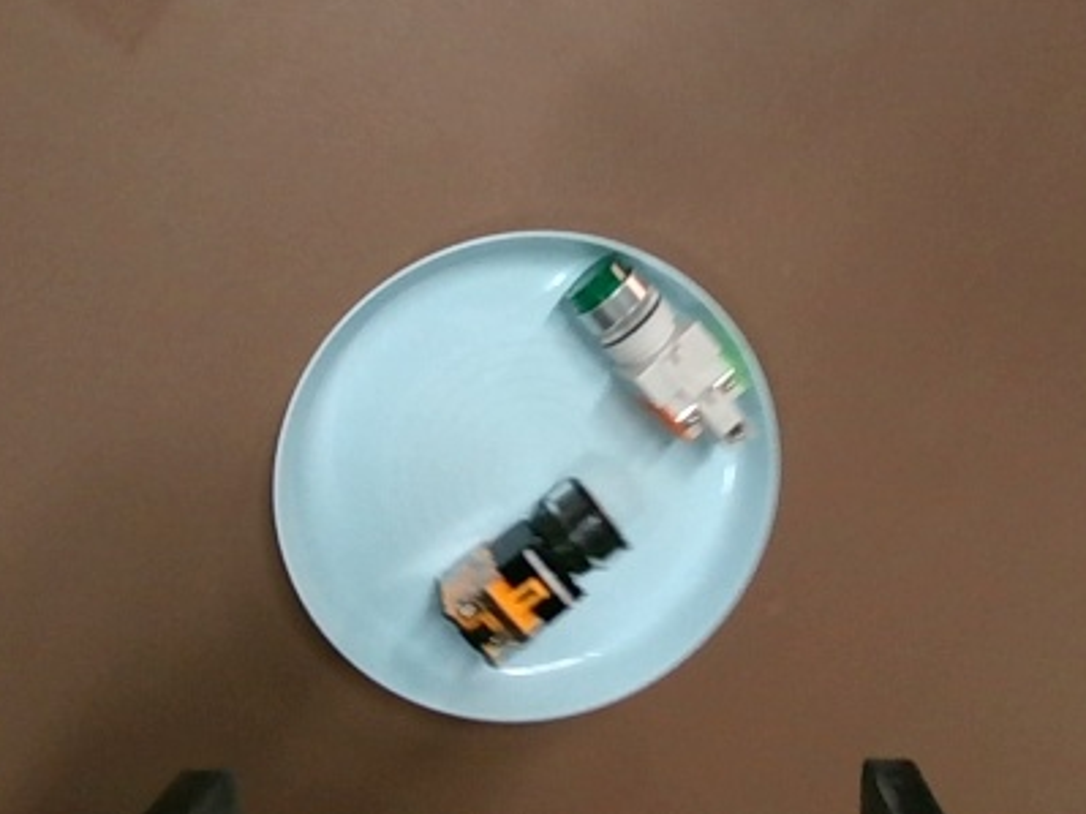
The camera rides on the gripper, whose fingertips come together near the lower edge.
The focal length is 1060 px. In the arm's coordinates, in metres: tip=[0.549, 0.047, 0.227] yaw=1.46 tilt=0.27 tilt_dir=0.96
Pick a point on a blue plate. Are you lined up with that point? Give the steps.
Blue plate: pixel (387, 458)
Going straight down, the gripper lands at: (445, 427)
Gap right in the image ≈ -0.021 m
Gap up in the image ≈ -0.009 m
Image right, in the arm's axes = (cos(yaw), sin(yaw)) = (cos(1.46), sin(1.46)) = (0.111, 0.994)
Image up, in the arm's axes = (-sin(yaw), cos(yaw)) = (-0.994, 0.111)
Move = gap right · image right + gap up · image up = -0.021 · (0.111, 0.994) + (-0.009) · (-0.994, 0.111) = (0.007, -0.022) m
Goal = tip + move = (0.549, 0.047) + (0.007, -0.022) = (0.556, 0.025) m
Length of the move = √(0.007² + (-0.022)²) = 0.023 m
Lined up (within 0.02 m)? 0.023 ≥ 0.02, so no
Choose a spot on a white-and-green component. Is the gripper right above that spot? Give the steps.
White-and-green component: pixel (657, 347)
Going straight down, the gripper lands at: (445, 427)
Gap right in the image ≈ 0.073 m
Gap up in the image ≈ 0.030 m
Image right, in the arm's axes = (cos(yaw), sin(yaw)) = (cos(1.46), sin(1.46)) = (0.111, 0.994)
Image up, in the arm's axes = (-sin(yaw), cos(yaw)) = (-0.994, 0.111)
Move = gap right · image right + gap up · image up = 0.073 · (0.111, 0.994) + 0.030 · (-0.994, 0.111) = (-0.022, 0.076) m
Goal = tip + move = (0.549, 0.047) + (-0.022, 0.076) = (0.527, 0.123) m
Length of the move = √((-0.022)² + 0.076²) = 0.079 m
Lined up (within 0.02 m)? 0.079 ≥ 0.02, so no
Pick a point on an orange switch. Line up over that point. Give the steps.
Orange switch: pixel (529, 570)
Going straight down, the gripper lands at: (445, 427)
Gap right in the image ≈ 0.024 m
Gap up in the image ≈ -0.047 m
Image right, in the arm's axes = (cos(yaw), sin(yaw)) = (cos(1.46), sin(1.46)) = (0.111, 0.994)
Image up, in the arm's axes = (-sin(yaw), cos(yaw)) = (-0.994, 0.111)
Move = gap right · image right + gap up · image up = 0.024 · (0.111, 0.994) + (-0.047) · (-0.994, 0.111) = (0.049, 0.019) m
Goal = tip + move = (0.549, 0.047) + (0.049, 0.019) = (0.598, 0.066) m
Length of the move = √(0.049² + 0.019²) = 0.053 m
Lined up to begin with (within 0.02 m)? 0.053 ≥ 0.02, so no
